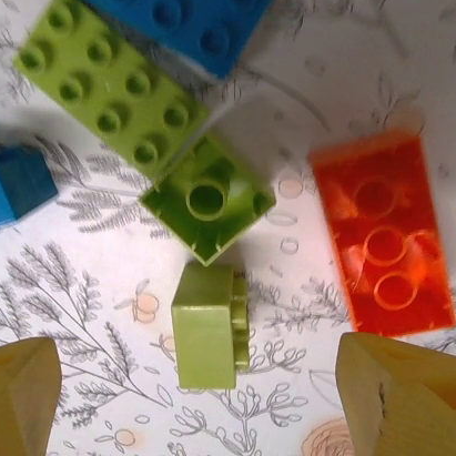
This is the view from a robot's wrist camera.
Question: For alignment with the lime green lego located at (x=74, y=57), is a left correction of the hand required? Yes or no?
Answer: Yes

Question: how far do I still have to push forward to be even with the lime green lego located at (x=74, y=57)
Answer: Around 7.9 cm to go.

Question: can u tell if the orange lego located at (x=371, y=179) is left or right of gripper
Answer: Going by the photo, right.

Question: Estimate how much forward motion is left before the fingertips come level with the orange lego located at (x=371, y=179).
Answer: 4.9 cm in the pointing direction.

